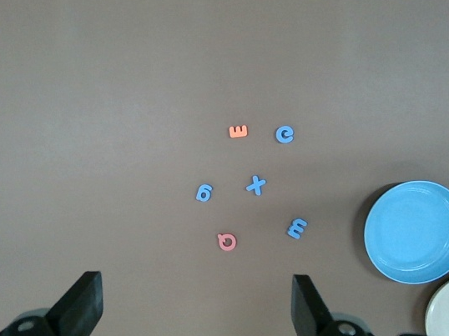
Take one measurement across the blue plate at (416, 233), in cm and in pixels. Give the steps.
True size ~ 19.6 cm
Edges: (416, 181), (416, 283)
Size in pixels = 283 - 181 = 102 px
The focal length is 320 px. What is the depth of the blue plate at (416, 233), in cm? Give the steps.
Distance from the camera = focal length * true size / size in pixels = 320 * 19.6 / 102 = 61.5 cm
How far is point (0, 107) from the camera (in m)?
0.604
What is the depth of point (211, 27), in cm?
59.6
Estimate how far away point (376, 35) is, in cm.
60.0
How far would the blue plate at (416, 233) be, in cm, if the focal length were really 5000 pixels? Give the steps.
Distance from the camera = focal length * true size / size in pixels = 5000 * 19.6 / 102 = 960.8 cm
